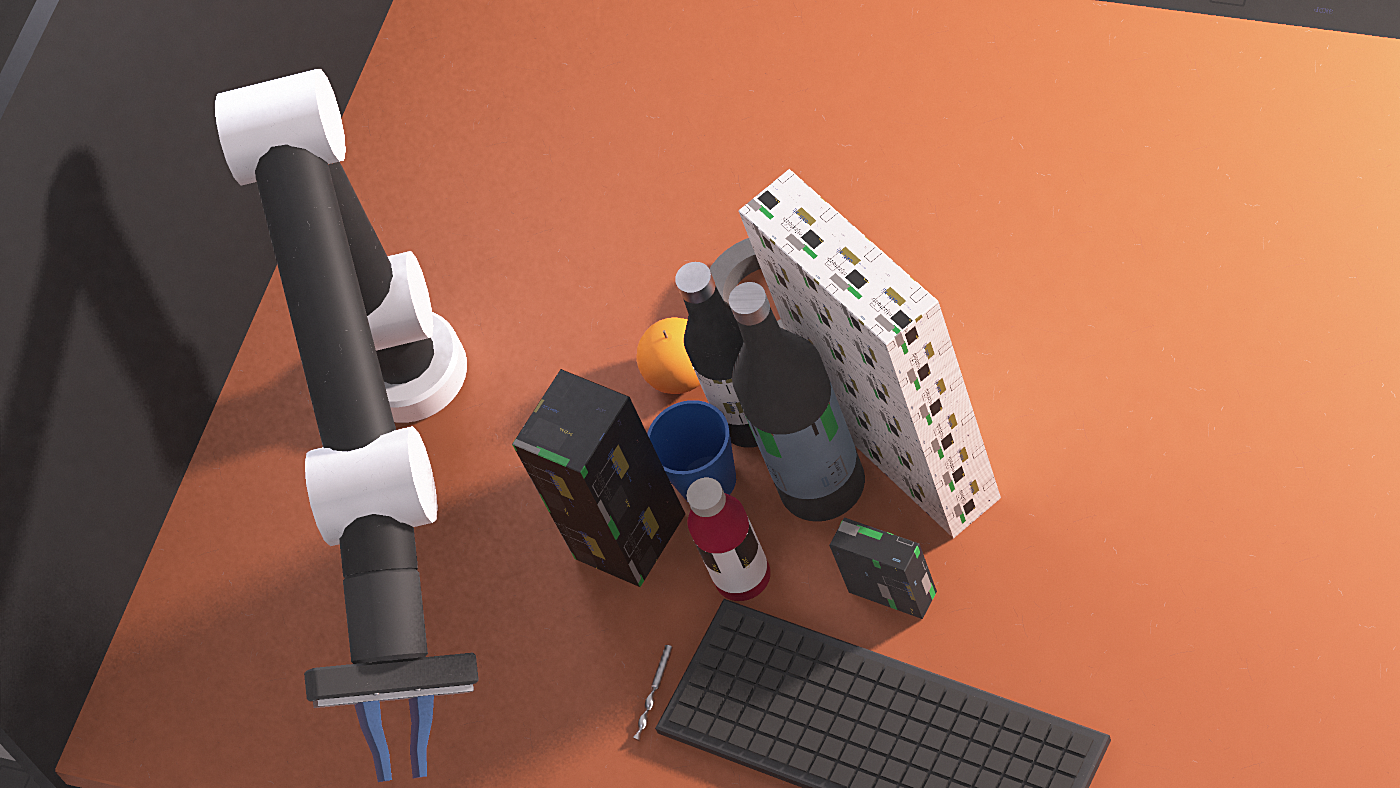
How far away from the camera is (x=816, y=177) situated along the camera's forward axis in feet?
10.437

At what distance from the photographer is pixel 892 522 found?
117.25 inches

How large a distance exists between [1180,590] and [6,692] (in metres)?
0.988

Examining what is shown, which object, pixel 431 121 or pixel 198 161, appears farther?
pixel 431 121

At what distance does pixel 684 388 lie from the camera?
10.049 feet

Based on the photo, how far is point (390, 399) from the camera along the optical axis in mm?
3119

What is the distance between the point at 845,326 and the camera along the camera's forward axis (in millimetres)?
2760

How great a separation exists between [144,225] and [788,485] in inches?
23.86

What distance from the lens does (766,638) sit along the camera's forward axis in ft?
9.609

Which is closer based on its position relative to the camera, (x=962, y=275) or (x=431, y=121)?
(x=962, y=275)

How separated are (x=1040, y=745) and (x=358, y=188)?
35.43 inches

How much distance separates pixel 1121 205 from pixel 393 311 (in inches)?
25.56

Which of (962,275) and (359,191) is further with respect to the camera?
(359,191)

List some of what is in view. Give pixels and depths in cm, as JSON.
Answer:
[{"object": "bottle", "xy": [726, 541], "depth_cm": 288.7}, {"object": "keyboard", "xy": [861, 716], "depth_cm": 287.1}]

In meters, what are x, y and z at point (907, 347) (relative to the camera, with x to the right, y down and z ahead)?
(0.161, -0.036, 2.716)

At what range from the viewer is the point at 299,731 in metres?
3.006

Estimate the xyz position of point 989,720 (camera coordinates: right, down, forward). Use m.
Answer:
(0.236, 0.266, 2.843)

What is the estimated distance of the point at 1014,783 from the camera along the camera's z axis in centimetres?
280.9
